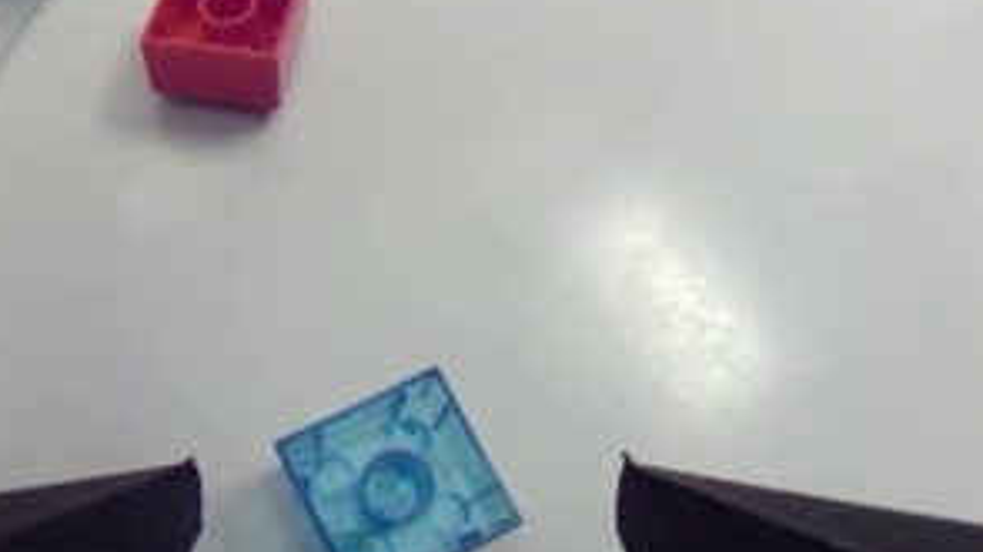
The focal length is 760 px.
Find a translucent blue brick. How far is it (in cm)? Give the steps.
Position in the image: (389, 470)
Endpoints: (317, 525), (475, 444)
Apparent size = √((475 - 317)² + (525 - 444)²) = 178 px
Real size ≈ 3.0 cm
Distance from the camera = focal length · real size / apparent size = 760 · 3.0 / 178 = 12.8 cm
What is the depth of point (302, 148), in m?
0.171
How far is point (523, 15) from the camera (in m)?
0.194
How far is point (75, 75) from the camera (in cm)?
17.3
